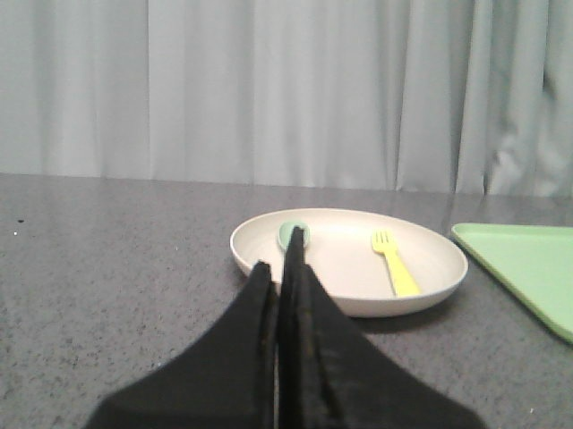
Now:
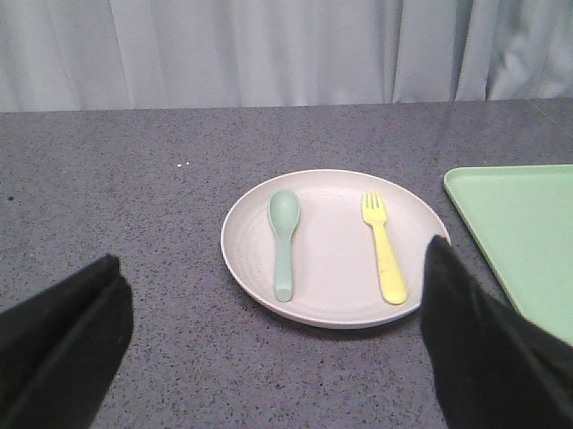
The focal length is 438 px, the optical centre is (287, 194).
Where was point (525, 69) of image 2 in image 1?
[518, 166]
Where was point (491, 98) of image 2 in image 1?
[490, 193]
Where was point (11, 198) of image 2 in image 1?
[20, 221]
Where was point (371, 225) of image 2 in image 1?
[382, 253]
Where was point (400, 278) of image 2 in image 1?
[415, 286]
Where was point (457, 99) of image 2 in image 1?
[458, 191]
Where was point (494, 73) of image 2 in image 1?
[490, 170]
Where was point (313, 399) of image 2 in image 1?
hidden
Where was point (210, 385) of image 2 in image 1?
hidden
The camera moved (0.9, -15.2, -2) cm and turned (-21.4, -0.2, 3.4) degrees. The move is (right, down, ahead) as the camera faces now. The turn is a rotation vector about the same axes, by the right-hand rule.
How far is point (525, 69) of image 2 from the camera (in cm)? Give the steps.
Same point in image 1: (518, 166)
Lens distortion: small
Corrected for the turn = (518, 166) rotated by (21.4, 0.2, -3.4) degrees = (538, -27)
Parallax in y = -27 - 69 = -96 px
Pixels from centre = -27 - 194 = -221 px
Depth = (focal length × move down - pixels from centre × move ahead) / parallax = (438 × (-15.2) - (-221) × (-2)) / (-96) = (-6657.6 - 442) / (-96) = -7099.6 / (-96) = 74.0 cm
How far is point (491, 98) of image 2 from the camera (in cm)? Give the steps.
Same point in image 1: (490, 193)
Lens distortion: small
Corrected for the turn = (490, 193) rotated by (21.4, 0.2, -3.4) degrees = (503, 7)
Parallax in y = 7 - 98 = -91 px
Pixels from centre = 7 - 194 = -187 px
Depth = (focal length × move down - pixels from centre × move ahead) / parallax = (438 × (-15.2) - (-187) × (-2)) / (-91) = (-6657.6 - 374) / (-91) = -7031.6 / (-91) = 77.3 cm
